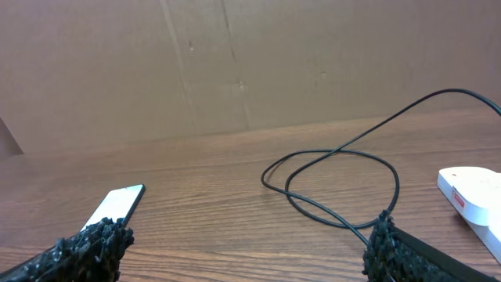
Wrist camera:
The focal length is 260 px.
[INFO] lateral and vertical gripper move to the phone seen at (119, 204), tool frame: 23.4 cm to the left; 22.3 cm down.
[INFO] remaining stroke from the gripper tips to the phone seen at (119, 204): 29.3 cm.
